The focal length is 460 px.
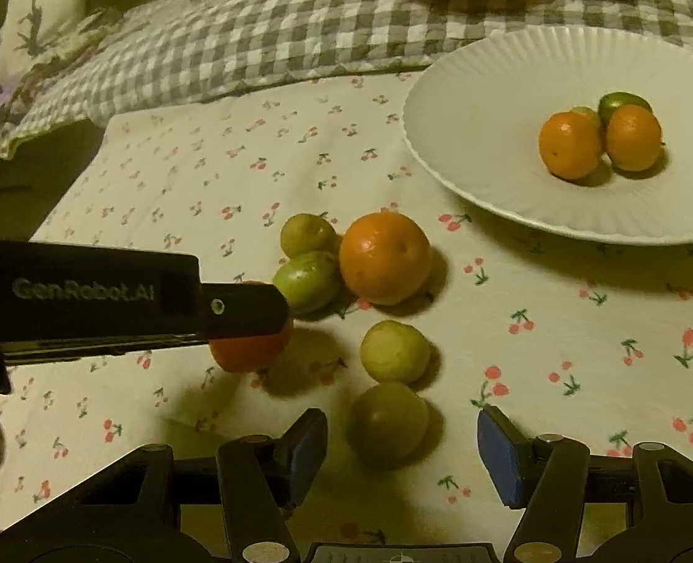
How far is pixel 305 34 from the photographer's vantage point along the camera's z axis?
36.9 centimetres

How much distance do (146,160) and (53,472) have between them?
29.0 cm

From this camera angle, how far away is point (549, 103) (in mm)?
255

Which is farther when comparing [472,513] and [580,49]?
[580,49]

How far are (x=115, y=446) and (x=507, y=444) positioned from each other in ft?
0.665

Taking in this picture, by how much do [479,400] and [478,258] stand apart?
7.1 cm

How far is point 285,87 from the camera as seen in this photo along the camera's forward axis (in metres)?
0.387

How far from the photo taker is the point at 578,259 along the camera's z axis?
19.1 centimetres

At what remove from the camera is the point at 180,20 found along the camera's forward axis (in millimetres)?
472

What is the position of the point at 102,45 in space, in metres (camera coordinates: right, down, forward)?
(-0.514, -0.484, 0.767)

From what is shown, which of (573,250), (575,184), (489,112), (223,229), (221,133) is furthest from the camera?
(221,133)

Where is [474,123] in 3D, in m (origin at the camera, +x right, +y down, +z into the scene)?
(0.071, -0.091, 0.246)

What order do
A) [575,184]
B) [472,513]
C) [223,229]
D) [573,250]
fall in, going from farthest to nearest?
[223,229]
[575,184]
[573,250]
[472,513]

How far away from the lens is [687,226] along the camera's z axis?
0.477 ft

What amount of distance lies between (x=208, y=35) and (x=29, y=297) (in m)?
0.441

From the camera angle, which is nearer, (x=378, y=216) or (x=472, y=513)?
(x=472, y=513)

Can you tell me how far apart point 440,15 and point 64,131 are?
21.46 inches

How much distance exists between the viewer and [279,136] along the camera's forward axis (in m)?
0.338

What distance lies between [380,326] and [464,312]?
0.040 meters

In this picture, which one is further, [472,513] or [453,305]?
[453,305]

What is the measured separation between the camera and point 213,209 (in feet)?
1.010

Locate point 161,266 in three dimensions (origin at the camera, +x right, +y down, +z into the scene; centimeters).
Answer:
(-4.0, -0.4, 9.5)

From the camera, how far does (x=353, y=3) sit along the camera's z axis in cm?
35.5
